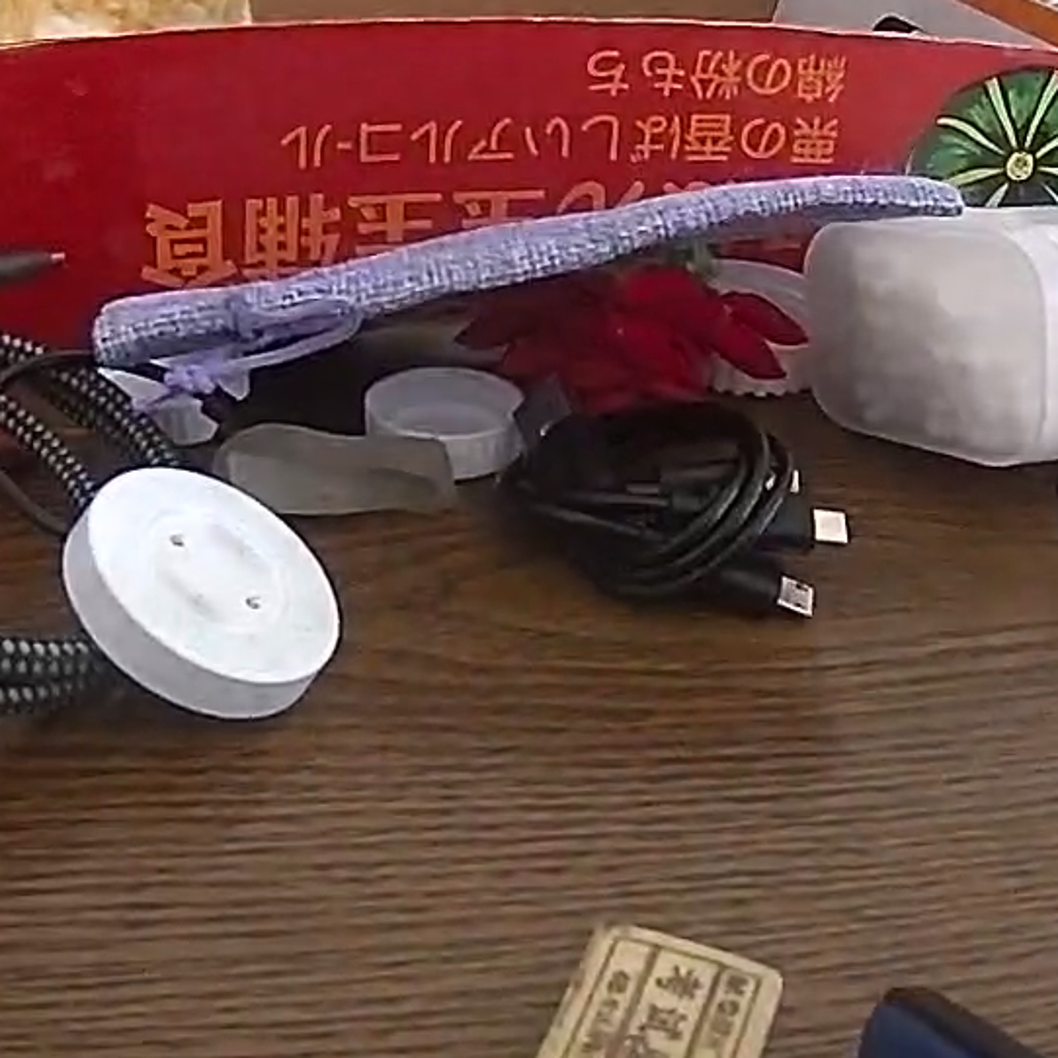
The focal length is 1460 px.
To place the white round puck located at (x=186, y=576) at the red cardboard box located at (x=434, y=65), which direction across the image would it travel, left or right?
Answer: right
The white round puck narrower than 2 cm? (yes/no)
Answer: No.
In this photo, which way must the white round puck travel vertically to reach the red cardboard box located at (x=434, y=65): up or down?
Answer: up
